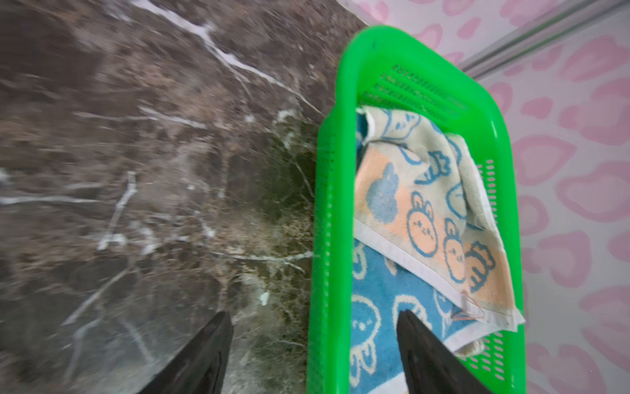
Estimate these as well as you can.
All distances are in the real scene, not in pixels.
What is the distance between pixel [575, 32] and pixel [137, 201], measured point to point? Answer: 56.2 cm.
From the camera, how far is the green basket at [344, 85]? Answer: 15.2 cm.
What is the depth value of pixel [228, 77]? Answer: 20.8 cm.
